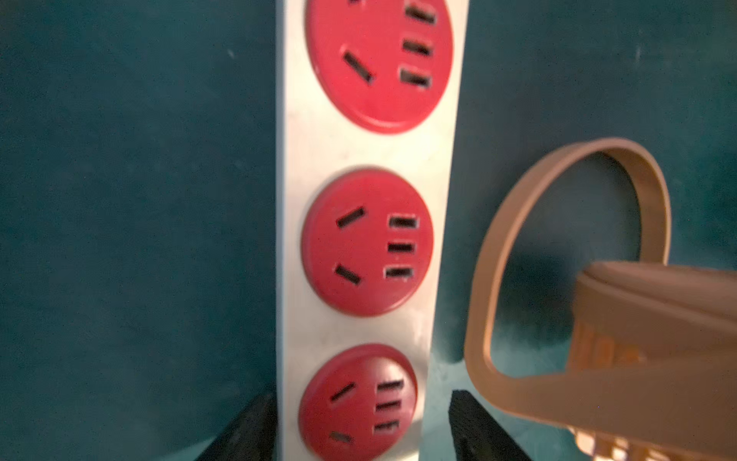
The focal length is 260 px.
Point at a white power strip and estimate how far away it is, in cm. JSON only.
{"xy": [323, 146], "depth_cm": 6.4}
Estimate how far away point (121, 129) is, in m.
0.07
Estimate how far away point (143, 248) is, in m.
0.07
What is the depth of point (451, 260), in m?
0.11
